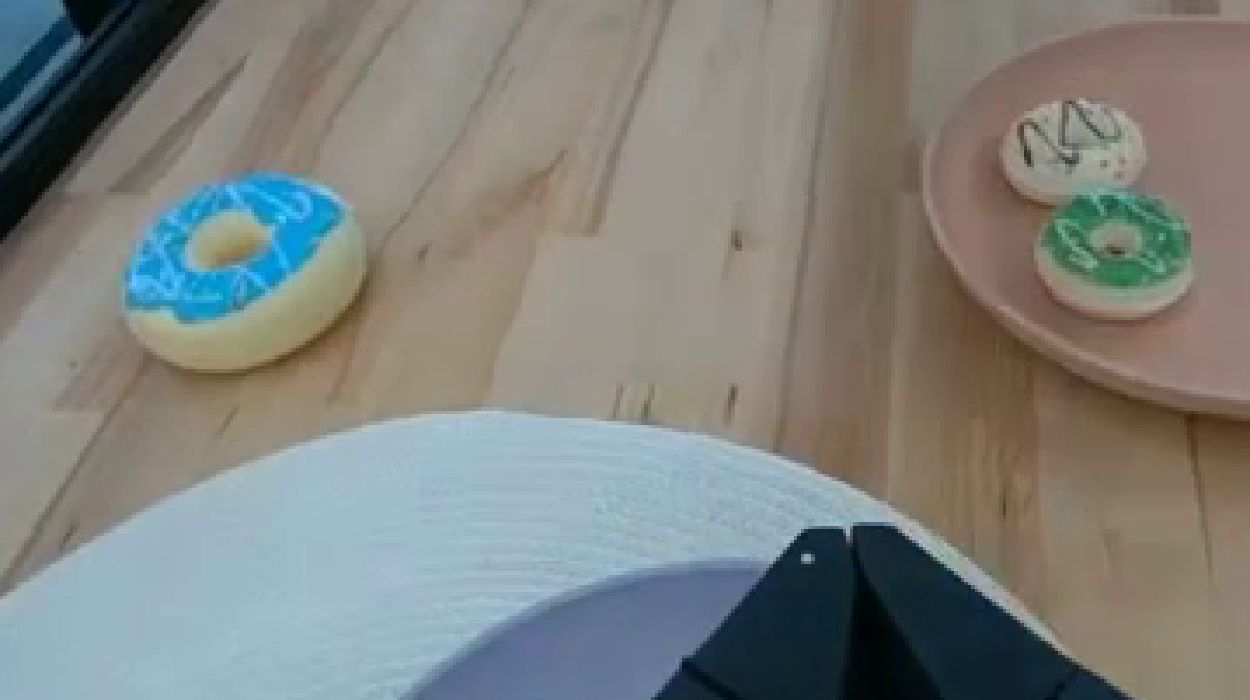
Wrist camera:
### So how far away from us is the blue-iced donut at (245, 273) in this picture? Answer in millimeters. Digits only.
376

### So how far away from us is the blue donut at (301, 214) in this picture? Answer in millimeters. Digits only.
395

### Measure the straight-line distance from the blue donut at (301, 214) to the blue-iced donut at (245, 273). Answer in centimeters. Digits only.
3.2

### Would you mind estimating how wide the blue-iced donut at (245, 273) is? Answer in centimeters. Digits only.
7.9

